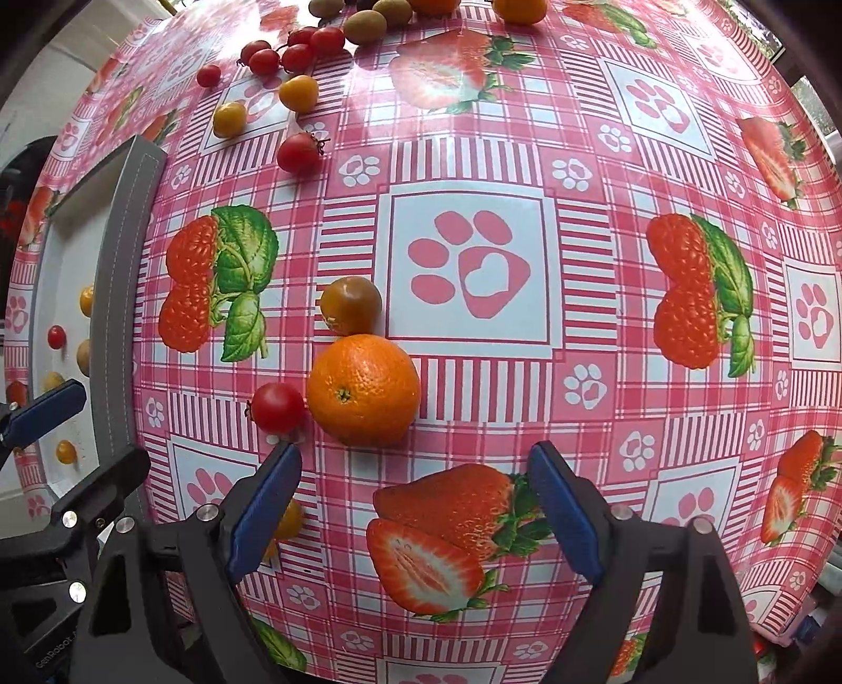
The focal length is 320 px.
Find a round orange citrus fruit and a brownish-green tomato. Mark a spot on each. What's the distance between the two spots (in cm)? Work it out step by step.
Round orange citrus fruit: pixel (363, 391), depth ≈ 9.6 cm
Brownish-green tomato: pixel (351, 305), depth ≈ 10.9 cm
Offset in the image plane ≈ 2.9 cm
Depth offset = 10.9 - 9.6 = 1.3 cm
Straight-line distance = sqrt(offset in the image plane^2 + depth offset^2) = sqrt(2.9^2 + 1.3^2) = 3.2 cm
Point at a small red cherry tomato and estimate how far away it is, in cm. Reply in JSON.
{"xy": [277, 408], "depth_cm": 11.6}
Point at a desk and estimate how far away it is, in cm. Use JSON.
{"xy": [604, 174], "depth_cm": 11.3}
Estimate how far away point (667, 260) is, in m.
0.110
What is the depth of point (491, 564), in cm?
11.9
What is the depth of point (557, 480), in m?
0.086
